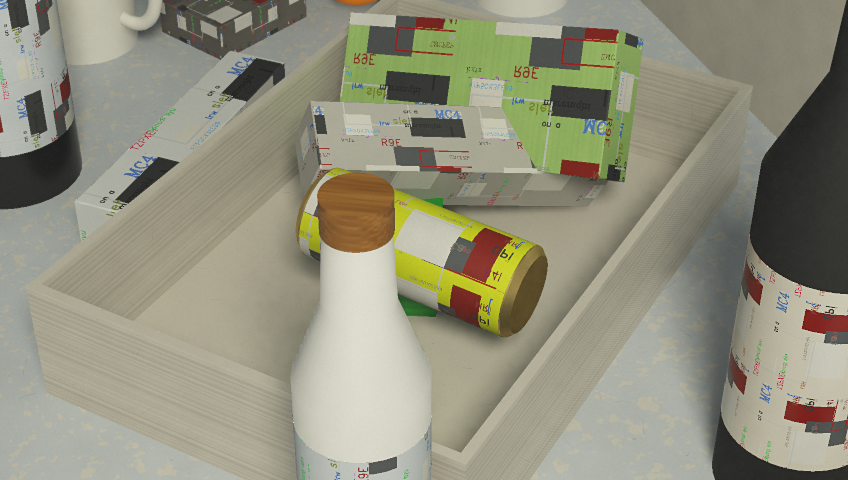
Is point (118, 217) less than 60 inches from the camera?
Yep.
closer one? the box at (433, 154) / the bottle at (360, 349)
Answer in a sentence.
Of the two, the box at (433, 154) and the bottle at (360, 349), the one nearest the camera is the bottle.
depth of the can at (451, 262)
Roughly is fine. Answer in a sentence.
The can at (451, 262) has a depth from the camera of 32 inches.
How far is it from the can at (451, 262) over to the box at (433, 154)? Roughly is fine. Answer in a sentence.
As the crow flies, the can at (451, 262) to the box at (433, 154) is 4 inches.
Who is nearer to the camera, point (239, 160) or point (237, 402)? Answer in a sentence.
Of the two, point (239, 160) and point (237, 402), the one nearest the camera is point (237, 402).
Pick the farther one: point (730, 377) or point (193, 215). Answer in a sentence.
In this photo, of point (730, 377) and point (193, 215), the more distant one is point (193, 215).
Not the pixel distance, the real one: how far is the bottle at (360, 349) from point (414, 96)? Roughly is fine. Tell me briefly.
Straight-line distance, the bottle at (360, 349) to point (414, 96): 15 inches.
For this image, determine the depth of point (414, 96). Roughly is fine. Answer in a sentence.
Measured from the camera, point (414, 96) is 38 inches away.
